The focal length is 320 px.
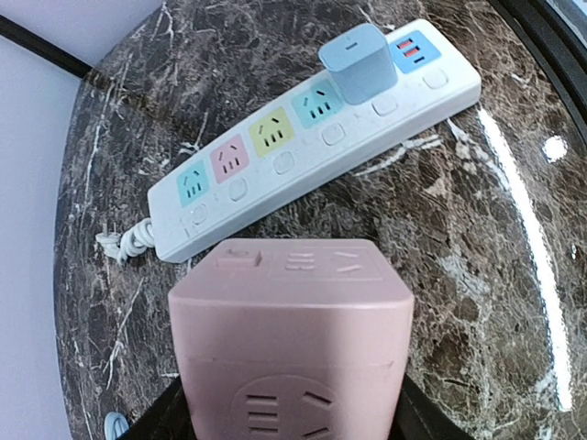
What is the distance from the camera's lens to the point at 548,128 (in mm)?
165

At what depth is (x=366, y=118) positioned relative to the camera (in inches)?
7.97

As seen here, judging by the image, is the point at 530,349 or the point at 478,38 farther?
the point at 478,38

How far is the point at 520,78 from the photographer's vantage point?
0.588 ft

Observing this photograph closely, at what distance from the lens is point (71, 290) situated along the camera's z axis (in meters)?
0.40

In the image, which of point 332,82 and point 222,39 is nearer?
point 332,82

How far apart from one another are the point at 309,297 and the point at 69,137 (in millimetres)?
667

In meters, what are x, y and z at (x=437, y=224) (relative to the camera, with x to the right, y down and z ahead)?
(0.102, 0.002, 0.195)

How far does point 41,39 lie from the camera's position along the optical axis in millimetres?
499

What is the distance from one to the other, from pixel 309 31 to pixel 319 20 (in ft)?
0.06

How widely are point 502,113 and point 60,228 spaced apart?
0.62 m

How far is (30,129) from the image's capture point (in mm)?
481

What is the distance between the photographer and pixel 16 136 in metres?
0.45

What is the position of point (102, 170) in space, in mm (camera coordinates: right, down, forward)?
(-275, -76, 413)

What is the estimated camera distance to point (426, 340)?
0.18m

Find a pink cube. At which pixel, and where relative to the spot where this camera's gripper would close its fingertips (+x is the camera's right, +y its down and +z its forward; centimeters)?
(289,348), offset (-0.2, -2.6, -2.6)

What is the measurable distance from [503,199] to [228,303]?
195 millimetres

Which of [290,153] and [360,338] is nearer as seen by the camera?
[360,338]
